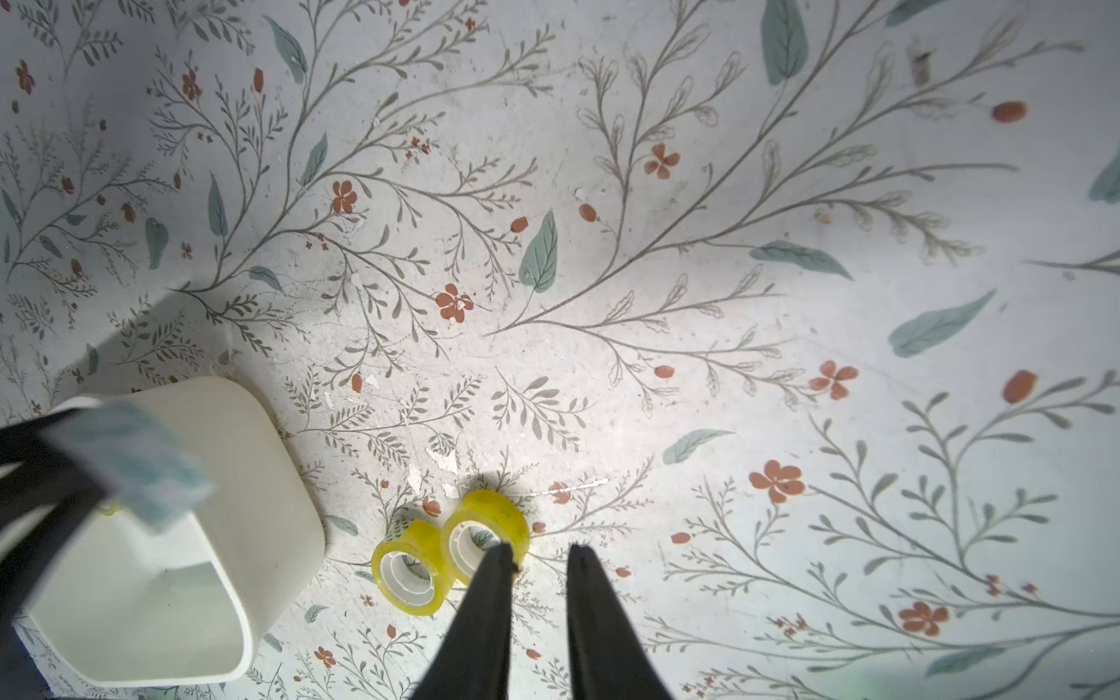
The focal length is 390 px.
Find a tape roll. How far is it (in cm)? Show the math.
Location: (487, 518)
Edge pixels: (441, 546), (525, 519)
Apparent size = sqrt((525 - 441)**2 + (546 - 519)**2) = 88 px
True size ~ 4.7 cm
Distance from the camera = focal length * true size / apparent size = 390 * 4.7 / 88 = 20.8 cm
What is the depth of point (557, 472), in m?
0.200
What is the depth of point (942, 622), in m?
0.163
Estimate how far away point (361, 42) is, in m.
0.177
